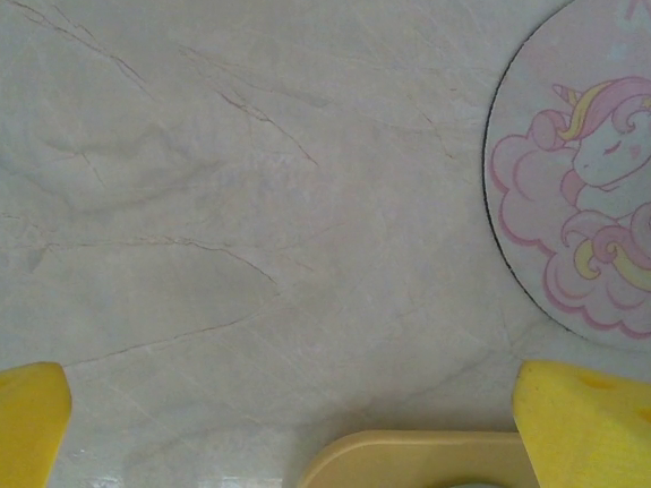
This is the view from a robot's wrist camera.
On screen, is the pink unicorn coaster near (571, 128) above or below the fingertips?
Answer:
above
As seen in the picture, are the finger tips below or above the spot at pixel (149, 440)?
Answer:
above
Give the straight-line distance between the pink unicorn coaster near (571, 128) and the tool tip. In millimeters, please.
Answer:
about 192 millimeters
